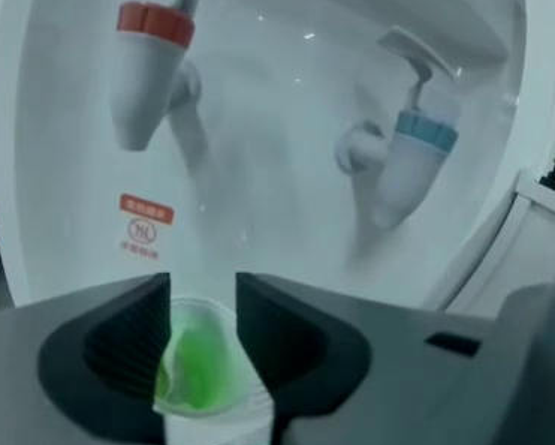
Input: Find which of the red tap located at 153,65 and the blue tap located at 412,155 lies farther from the camera.
A) the blue tap
B) the red tap
Output: A
Input: Depth of the spot at 377,44 from the viewer?
A) 4.6 cm
B) 21.9 cm
C) 47.9 cm
D) 10.0 cm
Output: D
Input: From where this photo was taken, how far away is the spot at 258,132?
A) 5.2 cm
B) 11.1 cm
C) 7.6 cm
Output: B
Input: What is the depth value of the spot at 27,228?
A) 13.7 cm
B) 36.2 cm
C) 8.4 cm
D) 22.2 cm
Output: C
Input: Please estimate how far the red tap located at 153,65 lies from the blue tap located at 412,155.
A) 9.4 cm
B) 4.1 cm
C) 6.2 cm
Output: A
